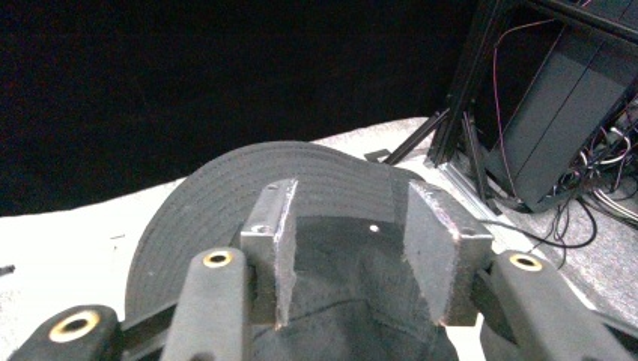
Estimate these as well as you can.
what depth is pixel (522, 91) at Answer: About 115.8 centimetres
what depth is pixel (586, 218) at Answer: About 133.4 centimetres
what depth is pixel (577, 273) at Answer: About 117.5 centimetres
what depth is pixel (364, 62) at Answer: About 116.9 centimetres
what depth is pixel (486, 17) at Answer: About 107.5 centimetres
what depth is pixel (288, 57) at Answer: About 104.4 centimetres
